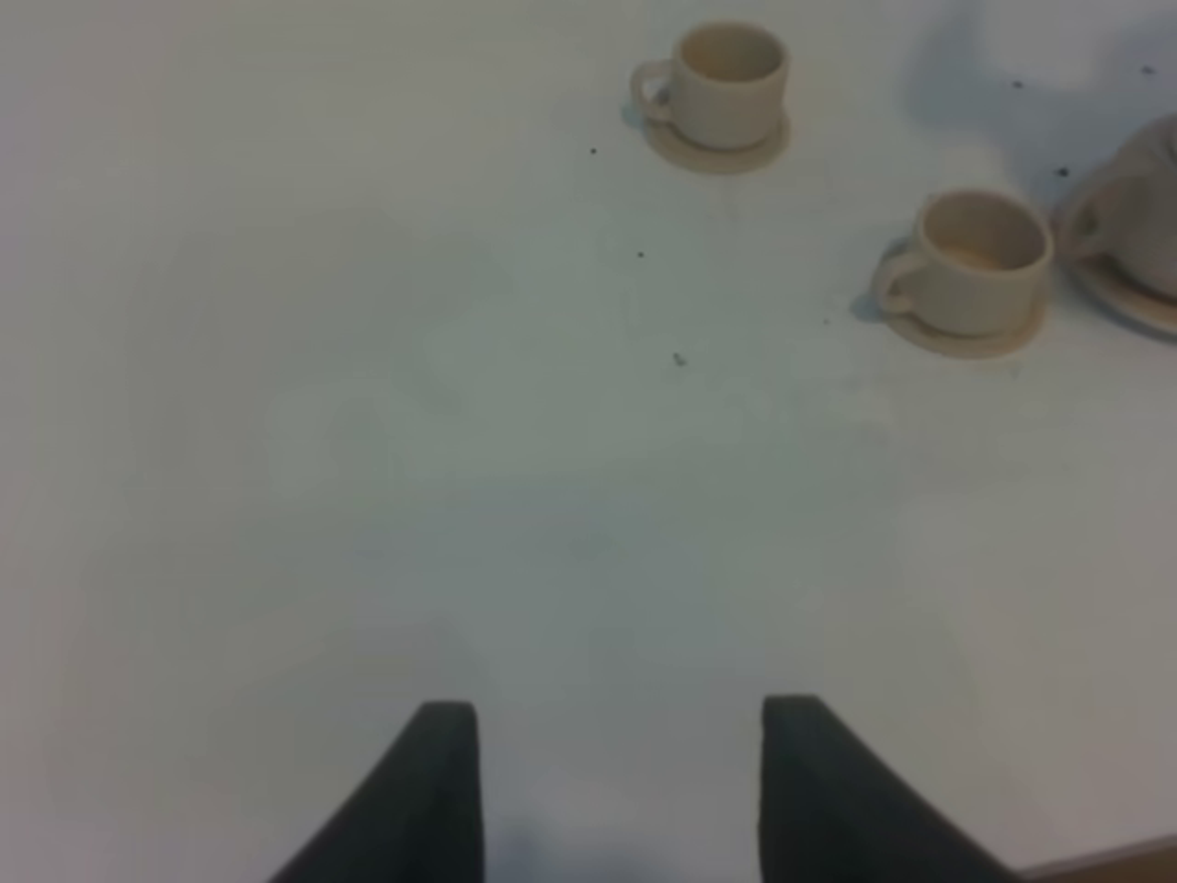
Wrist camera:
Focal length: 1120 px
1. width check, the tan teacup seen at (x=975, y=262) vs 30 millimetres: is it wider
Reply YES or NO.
YES
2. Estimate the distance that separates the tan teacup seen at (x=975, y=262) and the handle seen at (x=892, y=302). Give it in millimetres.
Roughly 46 millimetres in a straight line.
